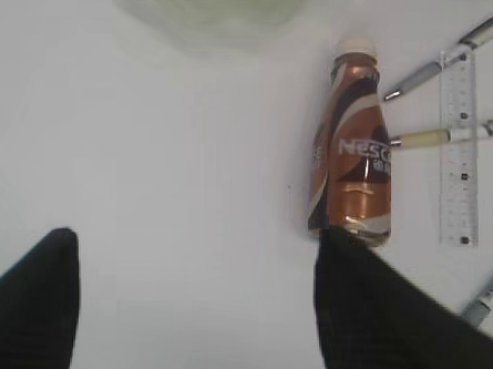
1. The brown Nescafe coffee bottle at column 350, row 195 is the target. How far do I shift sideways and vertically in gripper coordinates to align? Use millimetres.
right 108 mm and down 109 mm
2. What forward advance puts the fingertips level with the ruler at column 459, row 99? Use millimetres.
331 mm
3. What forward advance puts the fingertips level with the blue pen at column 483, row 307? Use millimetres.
223 mm
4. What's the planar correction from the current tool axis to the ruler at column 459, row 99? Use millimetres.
right 219 mm and down 72 mm
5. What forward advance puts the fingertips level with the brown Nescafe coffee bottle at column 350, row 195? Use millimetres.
234 mm
